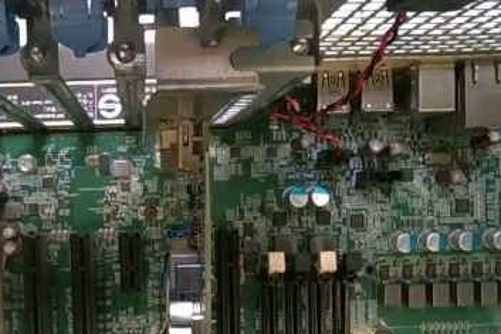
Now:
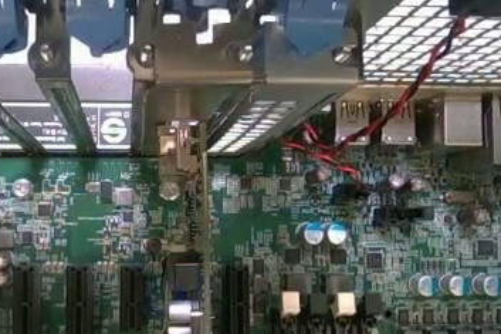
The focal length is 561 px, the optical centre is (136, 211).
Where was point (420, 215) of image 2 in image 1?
[399, 177]
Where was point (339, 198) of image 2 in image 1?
[324, 163]
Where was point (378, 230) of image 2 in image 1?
[360, 192]
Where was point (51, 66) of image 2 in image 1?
[42, 65]
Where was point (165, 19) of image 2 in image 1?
[140, 19]
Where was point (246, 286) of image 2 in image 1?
[236, 248]
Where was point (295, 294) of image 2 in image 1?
[281, 254]
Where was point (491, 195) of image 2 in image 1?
[468, 156]
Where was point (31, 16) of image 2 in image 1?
[22, 22]
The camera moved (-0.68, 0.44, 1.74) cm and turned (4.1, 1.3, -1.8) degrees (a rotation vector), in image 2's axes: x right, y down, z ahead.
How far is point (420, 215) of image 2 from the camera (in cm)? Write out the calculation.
In image 1: (399, 177)
Lens distortion: small
Without the rotation = (399, 177) rotated by (-4.1, -1.3, 1.8) degrees = (384, 225)
Disparity in x = 384 − 420 = -36 px
Pixels from centre = 384 − 136 = 248 px
Depth = (focal length × move right − pixels from centre × move ahead) / disparity = (561 × (-0.68) − 248 × 1.74) / (-36) = (-381.48 − 431.52) / (-36) = -813 / (-36) = 22.6 cm
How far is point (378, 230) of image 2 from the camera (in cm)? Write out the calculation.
In image 1: (360, 192)
Lens distortion: small
Without the rotation = (360, 192) rotated by (-4.1, -1.3, 1.8) degrees = (345, 239)
Disparity in x = 345 − 378 = -33 px
Pixels from centre = 345 − 136 = 209 px
Depth = (focal length × move right − pixels from centre × move ahead) / disparity = (561 × (-0.68) − 209 × 1.74) / (-33) = (-381.48 − 363.66) / (-33) = -745.14 / (-33) = 22.6 cm
